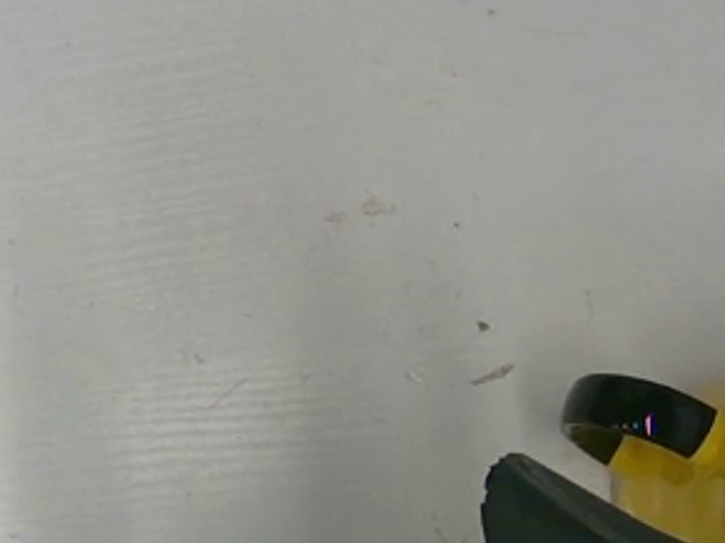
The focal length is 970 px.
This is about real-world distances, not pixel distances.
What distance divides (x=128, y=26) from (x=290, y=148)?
7.2 centimetres

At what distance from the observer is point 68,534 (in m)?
0.30

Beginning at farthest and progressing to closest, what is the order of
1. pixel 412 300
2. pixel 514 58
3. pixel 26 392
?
pixel 514 58 → pixel 412 300 → pixel 26 392

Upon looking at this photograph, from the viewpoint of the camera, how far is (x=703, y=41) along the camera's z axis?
36.0 cm

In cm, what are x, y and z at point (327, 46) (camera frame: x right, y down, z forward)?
(-1.3, -7.7, 34.4)

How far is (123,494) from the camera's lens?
0.30 metres

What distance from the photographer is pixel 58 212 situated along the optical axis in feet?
1.05

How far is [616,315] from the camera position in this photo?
0.33 meters

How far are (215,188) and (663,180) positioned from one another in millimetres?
152

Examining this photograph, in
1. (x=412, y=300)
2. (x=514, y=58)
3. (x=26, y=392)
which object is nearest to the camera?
(x=26, y=392)

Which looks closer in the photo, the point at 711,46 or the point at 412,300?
the point at 412,300

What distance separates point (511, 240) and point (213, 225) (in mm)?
100

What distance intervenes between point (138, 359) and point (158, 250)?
0.123 feet

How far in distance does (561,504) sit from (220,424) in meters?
0.20

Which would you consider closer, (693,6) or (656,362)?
(656,362)

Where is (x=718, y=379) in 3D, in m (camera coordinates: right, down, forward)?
(0.116, 0.036, 0.333)

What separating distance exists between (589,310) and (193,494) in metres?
0.14

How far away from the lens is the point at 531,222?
338mm

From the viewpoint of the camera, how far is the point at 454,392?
32.1 cm

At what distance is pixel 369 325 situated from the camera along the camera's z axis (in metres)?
0.32

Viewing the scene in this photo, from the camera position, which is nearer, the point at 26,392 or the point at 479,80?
the point at 26,392

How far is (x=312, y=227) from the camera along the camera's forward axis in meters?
0.33

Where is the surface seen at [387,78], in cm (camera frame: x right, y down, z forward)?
(0.7, -6.6, 34.4)
